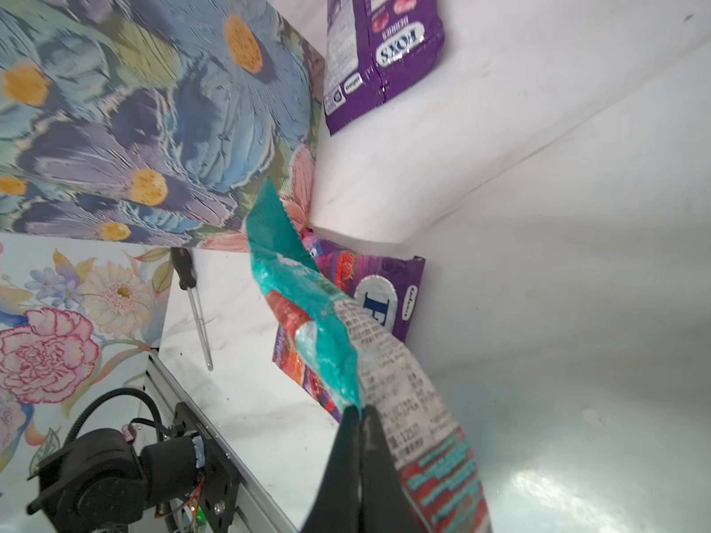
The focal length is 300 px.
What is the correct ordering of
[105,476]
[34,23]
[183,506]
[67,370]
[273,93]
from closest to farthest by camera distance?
[34,23] → [273,93] → [105,476] → [183,506] → [67,370]

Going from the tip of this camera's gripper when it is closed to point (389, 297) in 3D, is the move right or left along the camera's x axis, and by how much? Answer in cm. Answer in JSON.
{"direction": "right", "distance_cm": 2.3}

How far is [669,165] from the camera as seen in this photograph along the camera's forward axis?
0.134 metres

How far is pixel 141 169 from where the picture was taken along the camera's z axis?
19.7 cm

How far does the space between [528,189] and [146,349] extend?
0.734m

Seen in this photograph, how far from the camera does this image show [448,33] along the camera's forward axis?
22.1cm

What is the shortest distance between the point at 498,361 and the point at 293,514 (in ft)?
0.771

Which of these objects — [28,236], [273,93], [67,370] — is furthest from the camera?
[67,370]

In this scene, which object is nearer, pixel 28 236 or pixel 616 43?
pixel 616 43

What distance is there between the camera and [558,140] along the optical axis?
165 mm

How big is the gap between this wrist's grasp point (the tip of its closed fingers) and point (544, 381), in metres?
0.118

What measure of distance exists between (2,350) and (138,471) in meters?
0.369

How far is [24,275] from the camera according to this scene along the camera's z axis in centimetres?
49.6

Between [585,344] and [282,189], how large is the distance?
238mm

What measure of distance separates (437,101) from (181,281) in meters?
0.464

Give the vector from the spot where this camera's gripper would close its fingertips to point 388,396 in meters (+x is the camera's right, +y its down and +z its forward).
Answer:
(0.011, -0.009, -0.004)

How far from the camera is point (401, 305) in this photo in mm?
198

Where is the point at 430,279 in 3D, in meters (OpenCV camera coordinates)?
(0.053, 0.008, 0.209)

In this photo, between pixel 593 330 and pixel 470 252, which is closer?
pixel 593 330

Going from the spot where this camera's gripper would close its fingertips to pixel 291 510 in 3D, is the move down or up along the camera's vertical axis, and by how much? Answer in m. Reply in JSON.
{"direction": "down", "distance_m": 0.161}

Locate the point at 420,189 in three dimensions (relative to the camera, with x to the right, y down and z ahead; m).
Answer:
(0.049, -0.055, 0.223)

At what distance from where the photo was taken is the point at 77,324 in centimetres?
55.1

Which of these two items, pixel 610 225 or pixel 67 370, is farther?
pixel 67 370

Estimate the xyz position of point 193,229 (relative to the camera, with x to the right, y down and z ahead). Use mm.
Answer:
(-161, -35, 296)

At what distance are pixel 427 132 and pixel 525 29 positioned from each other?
81 mm

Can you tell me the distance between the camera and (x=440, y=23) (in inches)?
8.45

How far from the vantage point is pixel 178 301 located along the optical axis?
549mm
